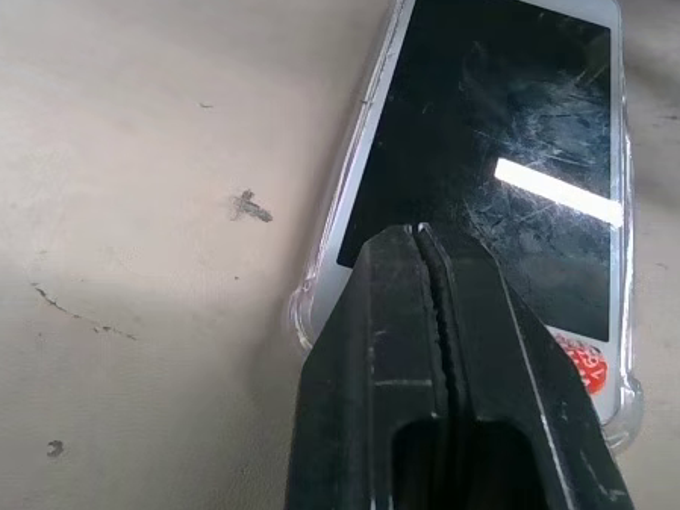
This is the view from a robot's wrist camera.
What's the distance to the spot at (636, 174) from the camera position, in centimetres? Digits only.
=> 12.9
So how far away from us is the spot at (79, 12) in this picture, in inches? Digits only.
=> 5.1
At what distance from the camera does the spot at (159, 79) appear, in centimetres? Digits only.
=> 12.2
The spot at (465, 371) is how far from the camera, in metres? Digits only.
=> 0.062
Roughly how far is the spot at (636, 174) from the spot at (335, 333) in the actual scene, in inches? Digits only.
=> 3.5
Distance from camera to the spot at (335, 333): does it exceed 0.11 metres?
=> no
